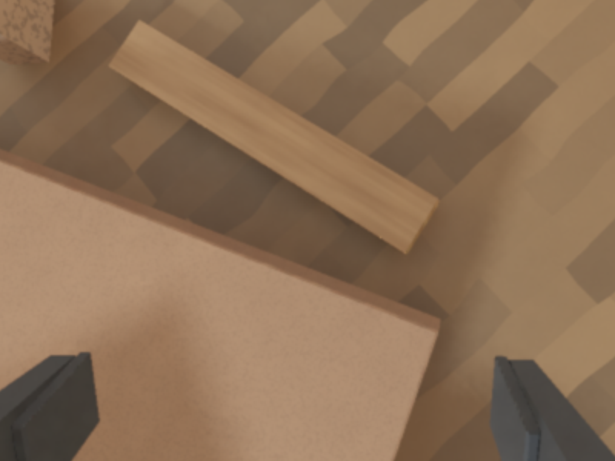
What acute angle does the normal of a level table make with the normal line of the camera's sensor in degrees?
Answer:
15
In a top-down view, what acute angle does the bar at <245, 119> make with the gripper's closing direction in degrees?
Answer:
32
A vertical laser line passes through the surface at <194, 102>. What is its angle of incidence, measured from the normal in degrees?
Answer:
0
